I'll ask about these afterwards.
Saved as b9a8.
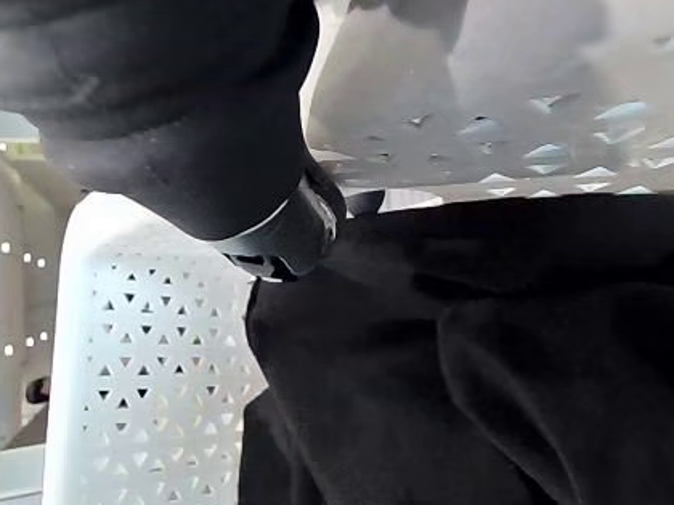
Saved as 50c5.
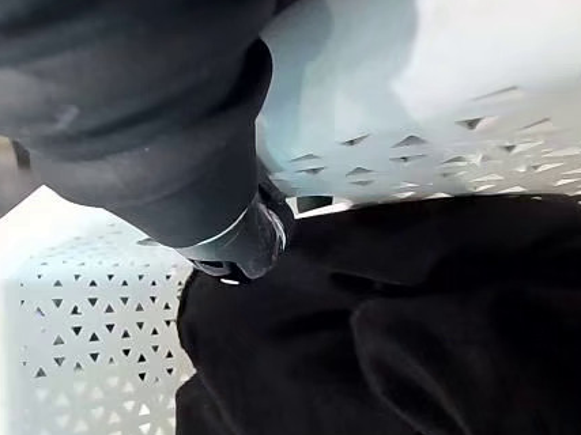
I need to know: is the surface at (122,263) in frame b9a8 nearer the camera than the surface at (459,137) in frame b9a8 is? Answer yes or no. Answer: No
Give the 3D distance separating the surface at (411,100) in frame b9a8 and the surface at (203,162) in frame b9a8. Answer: 38 mm
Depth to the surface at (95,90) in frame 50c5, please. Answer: 48 mm
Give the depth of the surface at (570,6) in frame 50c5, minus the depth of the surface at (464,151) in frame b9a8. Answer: -36 mm
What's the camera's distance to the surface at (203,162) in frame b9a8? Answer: 59 mm
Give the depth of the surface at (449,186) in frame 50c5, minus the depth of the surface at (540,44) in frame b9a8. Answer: 61 mm
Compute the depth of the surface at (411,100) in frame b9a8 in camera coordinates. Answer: 79 mm
